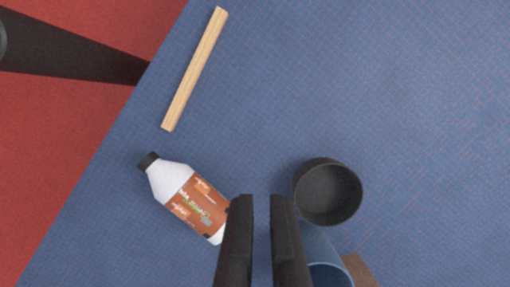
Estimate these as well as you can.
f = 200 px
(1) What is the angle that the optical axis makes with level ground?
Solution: roughly 77°
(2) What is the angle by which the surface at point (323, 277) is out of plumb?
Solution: roughly 3°
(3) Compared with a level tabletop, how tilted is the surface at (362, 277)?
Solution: roughly 90°
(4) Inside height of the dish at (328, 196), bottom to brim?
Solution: roughly 1.3 in
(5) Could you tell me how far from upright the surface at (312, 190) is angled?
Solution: roughly 90°
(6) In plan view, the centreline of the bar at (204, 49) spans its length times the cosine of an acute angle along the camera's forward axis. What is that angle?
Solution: roughly 33°
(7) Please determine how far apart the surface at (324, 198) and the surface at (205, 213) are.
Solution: roughly 7.5 in
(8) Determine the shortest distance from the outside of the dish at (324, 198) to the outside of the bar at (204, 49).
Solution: roughly 7.8 in
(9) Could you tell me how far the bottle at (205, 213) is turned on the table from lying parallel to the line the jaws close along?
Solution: roughly 45°
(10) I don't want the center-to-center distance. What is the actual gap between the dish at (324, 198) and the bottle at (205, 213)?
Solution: roughly 3.3 in
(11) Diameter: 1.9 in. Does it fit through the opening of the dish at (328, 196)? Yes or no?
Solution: yes
